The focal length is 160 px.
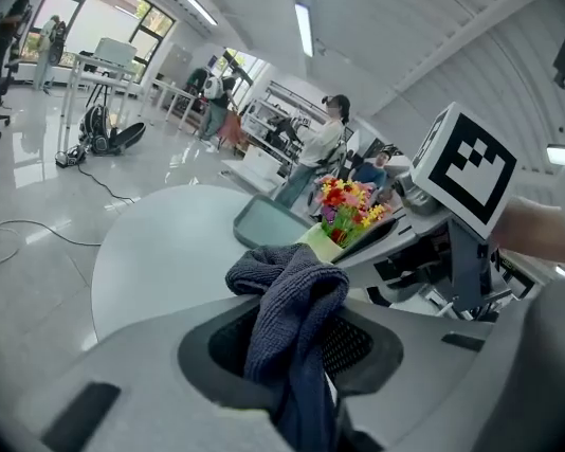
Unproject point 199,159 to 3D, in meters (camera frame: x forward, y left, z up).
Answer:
(2.091, 1.229, 0.963)

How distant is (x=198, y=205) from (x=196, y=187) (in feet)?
0.208

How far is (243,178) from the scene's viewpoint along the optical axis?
1300mm

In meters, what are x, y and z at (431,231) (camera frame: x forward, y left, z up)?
(0.082, -0.098, -0.005)

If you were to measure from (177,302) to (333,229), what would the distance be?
0.250m

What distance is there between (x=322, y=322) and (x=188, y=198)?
0.932 ft

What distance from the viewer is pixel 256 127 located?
3.213 m

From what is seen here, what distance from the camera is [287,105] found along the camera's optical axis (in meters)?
3.192

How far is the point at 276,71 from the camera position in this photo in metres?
2.912

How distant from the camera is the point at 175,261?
0.164 m

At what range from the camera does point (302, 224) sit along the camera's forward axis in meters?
0.467

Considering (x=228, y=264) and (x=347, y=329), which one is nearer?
(x=347, y=329)

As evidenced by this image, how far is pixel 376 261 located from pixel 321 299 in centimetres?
6.4

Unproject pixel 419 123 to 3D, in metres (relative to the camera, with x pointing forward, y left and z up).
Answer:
(2.079, -2.590, 1.902)

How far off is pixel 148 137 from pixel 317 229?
2622mm

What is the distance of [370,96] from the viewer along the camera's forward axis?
2360 millimetres

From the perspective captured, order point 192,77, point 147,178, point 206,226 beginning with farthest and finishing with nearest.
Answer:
point 192,77 → point 147,178 → point 206,226

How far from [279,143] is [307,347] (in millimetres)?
3654

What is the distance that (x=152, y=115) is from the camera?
87.84 inches

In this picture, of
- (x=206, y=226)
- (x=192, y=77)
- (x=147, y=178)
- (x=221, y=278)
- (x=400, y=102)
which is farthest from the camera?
(x=192, y=77)

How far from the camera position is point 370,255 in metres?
0.123

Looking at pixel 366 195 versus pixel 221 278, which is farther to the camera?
pixel 366 195

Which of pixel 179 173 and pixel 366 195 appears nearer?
pixel 366 195
